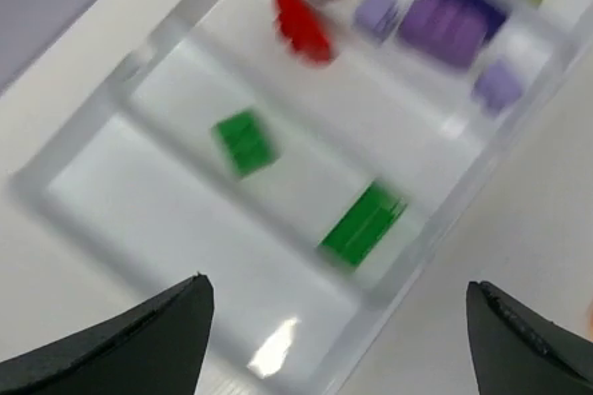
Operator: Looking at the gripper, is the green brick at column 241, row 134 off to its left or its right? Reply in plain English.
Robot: The green brick at column 241, row 134 lies to the gripper's left.
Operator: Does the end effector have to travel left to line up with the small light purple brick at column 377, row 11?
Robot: No
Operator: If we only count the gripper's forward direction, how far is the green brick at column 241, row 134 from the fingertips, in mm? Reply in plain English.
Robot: The remaining forward travel before the fingers are even with the green brick at column 241, row 134 is 218mm.
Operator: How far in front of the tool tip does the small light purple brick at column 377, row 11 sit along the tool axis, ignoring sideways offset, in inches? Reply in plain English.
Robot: Depth-wise, along the approach, the small light purple brick at column 377, row 11 lies in front of the fingers by 11.7in.
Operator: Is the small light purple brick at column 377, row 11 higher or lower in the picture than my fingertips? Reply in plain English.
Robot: In the picture, the small light purple brick at column 377, row 11 appears higher than the fingertips.
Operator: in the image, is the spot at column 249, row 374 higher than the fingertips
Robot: No.
